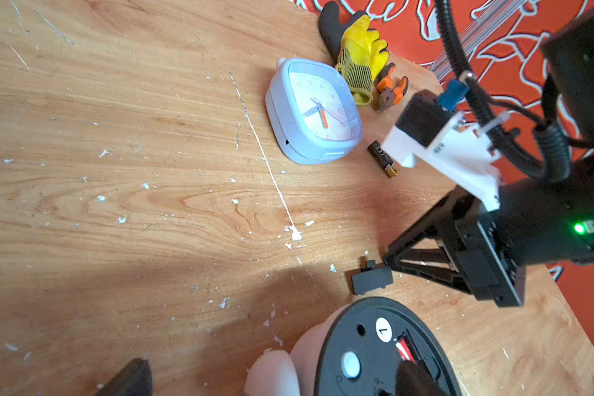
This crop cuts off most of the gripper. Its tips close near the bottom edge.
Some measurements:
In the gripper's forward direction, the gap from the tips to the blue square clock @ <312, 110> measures 8.0 in.
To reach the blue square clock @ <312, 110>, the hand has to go right.
